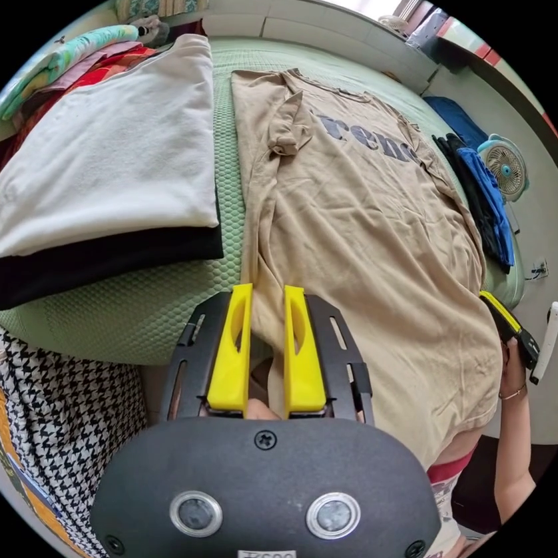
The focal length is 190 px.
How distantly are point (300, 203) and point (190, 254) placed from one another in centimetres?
14.5

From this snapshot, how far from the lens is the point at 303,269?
0.212 metres

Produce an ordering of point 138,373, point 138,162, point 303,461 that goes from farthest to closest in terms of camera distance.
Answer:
point 138,373 > point 138,162 > point 303,461

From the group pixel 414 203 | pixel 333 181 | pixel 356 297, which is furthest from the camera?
pixel 414 203

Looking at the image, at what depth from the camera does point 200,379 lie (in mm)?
63

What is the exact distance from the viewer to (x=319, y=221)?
22.4 centimetres

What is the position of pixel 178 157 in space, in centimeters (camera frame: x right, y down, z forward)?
(-10.1, -12.8, 15.5)

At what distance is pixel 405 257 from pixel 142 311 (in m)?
0.341

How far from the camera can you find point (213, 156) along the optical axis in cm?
17.1

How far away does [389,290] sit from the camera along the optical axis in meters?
0.216

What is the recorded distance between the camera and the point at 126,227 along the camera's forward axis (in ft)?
0.426

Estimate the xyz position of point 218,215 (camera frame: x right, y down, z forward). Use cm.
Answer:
(-6.0, -6.6, 18.0)

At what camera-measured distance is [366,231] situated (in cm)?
23.2

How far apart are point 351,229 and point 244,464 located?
0.250 meters

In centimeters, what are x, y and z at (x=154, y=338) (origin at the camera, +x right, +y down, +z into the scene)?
(-14.4, 6.6, 17.8)

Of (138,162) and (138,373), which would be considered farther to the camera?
(138,373)

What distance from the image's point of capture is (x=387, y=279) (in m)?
0.221

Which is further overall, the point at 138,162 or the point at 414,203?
the point at 414,203

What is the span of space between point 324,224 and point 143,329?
24.8 cm

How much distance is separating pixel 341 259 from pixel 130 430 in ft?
2.543

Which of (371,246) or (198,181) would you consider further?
(371,246)

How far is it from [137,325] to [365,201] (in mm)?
333

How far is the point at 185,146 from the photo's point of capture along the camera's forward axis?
0.156 metres
